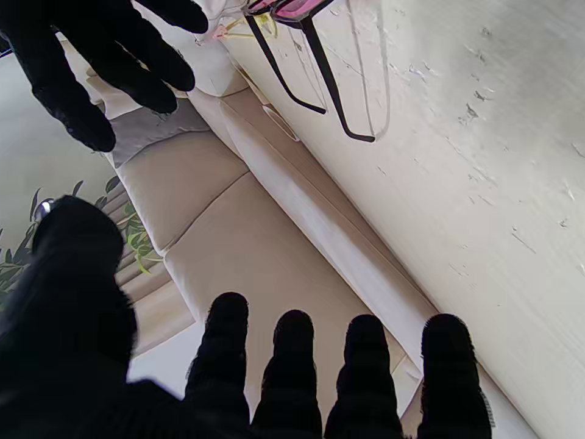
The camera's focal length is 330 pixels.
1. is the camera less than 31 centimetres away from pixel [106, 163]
no
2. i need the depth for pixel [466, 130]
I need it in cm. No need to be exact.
21 centimetres
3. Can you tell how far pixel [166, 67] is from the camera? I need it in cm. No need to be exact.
20 centimetres
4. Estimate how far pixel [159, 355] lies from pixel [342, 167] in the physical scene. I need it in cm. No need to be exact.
39 centimetres
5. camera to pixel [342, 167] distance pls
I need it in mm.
506 millimetres
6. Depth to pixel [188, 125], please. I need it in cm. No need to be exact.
67 centimetres
